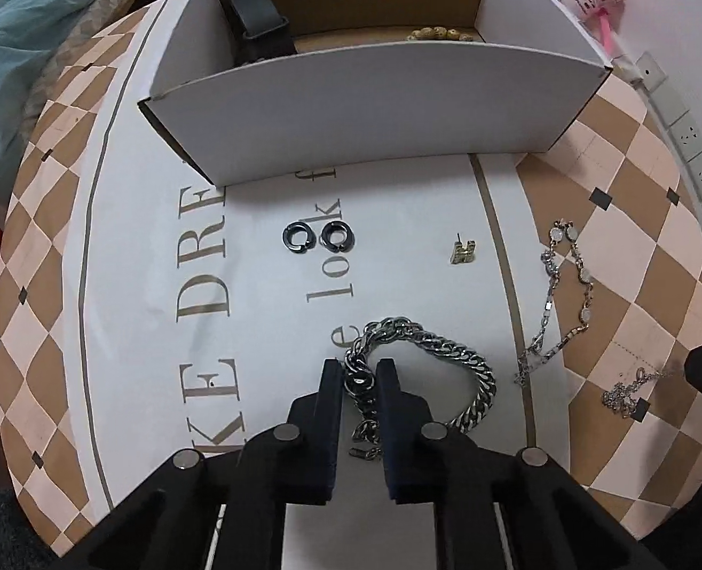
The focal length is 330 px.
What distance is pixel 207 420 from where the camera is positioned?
12.9cm

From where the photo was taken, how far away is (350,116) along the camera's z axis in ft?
0.375

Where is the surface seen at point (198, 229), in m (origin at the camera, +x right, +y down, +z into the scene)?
(-0.075, -0.027, 0.148)

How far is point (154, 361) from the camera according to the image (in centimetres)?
13.5

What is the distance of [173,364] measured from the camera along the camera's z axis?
0.135 metres

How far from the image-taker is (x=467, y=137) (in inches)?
5.30

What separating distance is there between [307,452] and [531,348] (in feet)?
0.350

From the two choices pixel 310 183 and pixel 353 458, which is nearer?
pixel 353 458

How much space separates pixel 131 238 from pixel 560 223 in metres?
0.226

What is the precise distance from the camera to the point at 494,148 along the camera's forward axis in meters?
0.145

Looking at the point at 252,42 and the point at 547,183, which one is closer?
the point at 252,42

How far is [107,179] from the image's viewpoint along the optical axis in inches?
6.29

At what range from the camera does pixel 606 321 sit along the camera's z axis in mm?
128

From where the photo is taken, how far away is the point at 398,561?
111mm

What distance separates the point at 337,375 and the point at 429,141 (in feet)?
0.357

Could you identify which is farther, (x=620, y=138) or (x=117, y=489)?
(x=620, y=138)

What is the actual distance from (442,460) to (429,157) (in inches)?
5.27

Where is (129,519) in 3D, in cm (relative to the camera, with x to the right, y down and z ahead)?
(-4.8, 5.1, 4.5)

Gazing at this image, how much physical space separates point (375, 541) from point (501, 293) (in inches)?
4.98

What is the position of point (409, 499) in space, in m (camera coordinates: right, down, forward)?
(0.014, 0.053, 0.067)

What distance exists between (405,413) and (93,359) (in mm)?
165
